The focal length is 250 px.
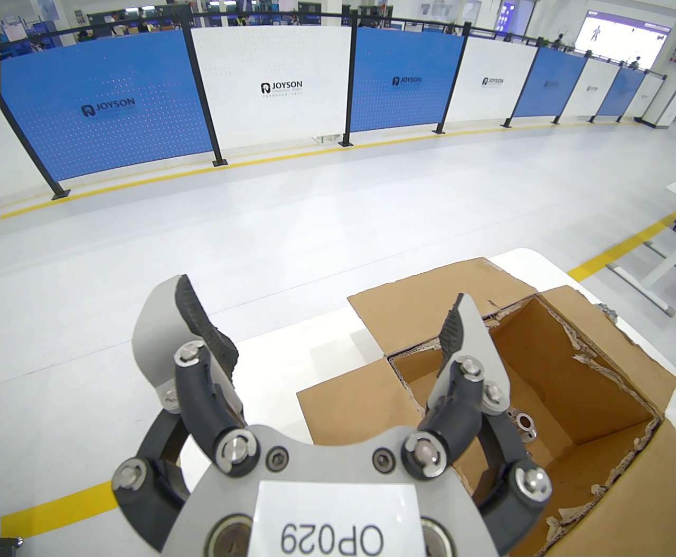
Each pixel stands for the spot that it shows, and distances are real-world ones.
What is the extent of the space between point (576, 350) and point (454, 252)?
145.9cm

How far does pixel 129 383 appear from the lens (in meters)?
1.064

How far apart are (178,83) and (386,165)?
1.943 metres

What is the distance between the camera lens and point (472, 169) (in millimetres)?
2592

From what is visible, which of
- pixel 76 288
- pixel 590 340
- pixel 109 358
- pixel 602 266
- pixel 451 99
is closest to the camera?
pixel 590 340

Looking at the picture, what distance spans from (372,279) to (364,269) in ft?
0.297

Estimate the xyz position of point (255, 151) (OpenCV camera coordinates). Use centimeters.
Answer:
(-73.4, -136.2, 254.4)

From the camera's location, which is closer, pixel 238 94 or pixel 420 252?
pixel 420 252

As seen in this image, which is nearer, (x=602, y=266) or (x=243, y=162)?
(x=602, y=266)

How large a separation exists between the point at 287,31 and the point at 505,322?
2.701 m

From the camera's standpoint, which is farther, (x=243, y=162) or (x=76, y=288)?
(x=243, y=162)

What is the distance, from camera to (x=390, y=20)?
2.202 meters

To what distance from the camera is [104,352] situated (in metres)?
1.151

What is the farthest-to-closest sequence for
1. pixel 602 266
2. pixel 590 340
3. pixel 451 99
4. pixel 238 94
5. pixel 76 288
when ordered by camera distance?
pixel 451 99 → pixel 238 94 → pixel 602 266 → pixel 76 288 → pixel 590 340

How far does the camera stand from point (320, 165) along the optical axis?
2.489 metres

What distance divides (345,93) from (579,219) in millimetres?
2474

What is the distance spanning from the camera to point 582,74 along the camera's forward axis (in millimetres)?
3532

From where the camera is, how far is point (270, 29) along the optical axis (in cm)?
189.5

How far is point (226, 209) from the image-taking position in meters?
1.925

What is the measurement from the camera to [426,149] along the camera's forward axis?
2.873 m

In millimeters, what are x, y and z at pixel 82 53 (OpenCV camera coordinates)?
(-1710, -1610, 1517)

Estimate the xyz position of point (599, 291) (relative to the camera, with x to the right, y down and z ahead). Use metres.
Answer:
(1.764, 0.048, 1.512)

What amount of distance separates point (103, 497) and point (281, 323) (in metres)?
0.934
